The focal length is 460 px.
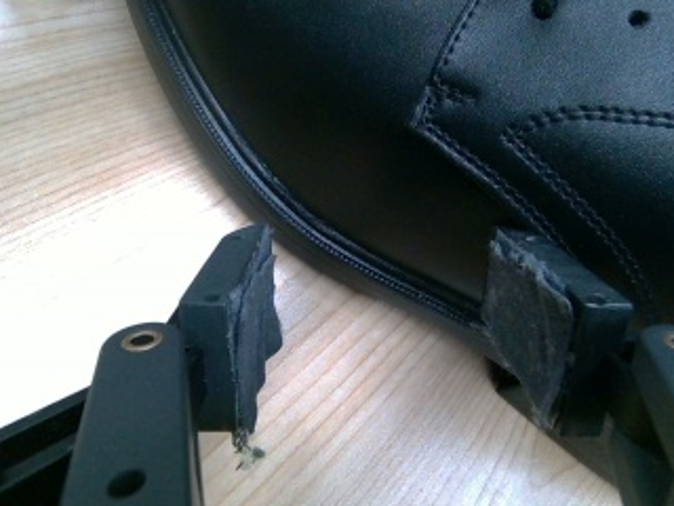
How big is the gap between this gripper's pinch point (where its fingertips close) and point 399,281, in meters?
0.020

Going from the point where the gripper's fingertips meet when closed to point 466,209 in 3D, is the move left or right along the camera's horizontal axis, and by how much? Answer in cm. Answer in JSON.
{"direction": "right", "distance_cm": 1.8}

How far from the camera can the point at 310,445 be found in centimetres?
12.2

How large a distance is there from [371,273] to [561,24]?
7.4 cm

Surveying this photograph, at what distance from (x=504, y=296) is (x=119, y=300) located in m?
0.095

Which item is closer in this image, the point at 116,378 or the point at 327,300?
the point at 116,378

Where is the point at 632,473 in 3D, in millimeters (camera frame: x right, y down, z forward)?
(42, 31, 65)

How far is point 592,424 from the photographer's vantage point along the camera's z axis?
74mm

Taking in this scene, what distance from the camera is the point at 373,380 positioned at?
134 millimetres

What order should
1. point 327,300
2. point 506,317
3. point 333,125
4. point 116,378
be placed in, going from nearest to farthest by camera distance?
point 116,378
point 506,317
point 333,125
point 327,300

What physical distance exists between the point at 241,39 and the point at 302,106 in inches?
0.90

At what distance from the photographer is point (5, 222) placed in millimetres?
117

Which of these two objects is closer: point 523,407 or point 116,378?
point 116,378

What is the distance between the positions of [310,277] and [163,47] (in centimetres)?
7.9

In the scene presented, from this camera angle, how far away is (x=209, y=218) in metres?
0.136

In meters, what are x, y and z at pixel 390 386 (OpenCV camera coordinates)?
(0.016, 0.040, 0.135)

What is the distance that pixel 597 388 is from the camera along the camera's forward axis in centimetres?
7.1

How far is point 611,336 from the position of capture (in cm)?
6.7

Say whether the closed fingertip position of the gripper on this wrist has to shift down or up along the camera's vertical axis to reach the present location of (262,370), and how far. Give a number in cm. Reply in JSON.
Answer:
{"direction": "down", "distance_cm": 2.2}

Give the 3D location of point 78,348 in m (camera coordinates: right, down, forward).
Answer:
(-0.064, 0.024, 0.112)

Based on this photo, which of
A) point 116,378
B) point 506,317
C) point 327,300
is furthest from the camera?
point 327,300

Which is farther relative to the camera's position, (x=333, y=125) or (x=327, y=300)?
(x=327, y=300)

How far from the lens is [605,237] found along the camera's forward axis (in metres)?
0.083

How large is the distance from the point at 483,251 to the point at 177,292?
0.080 m

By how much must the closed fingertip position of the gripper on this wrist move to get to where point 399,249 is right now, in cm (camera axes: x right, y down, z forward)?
(0.7, -0.3, 1.2)

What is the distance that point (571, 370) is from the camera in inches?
2.77
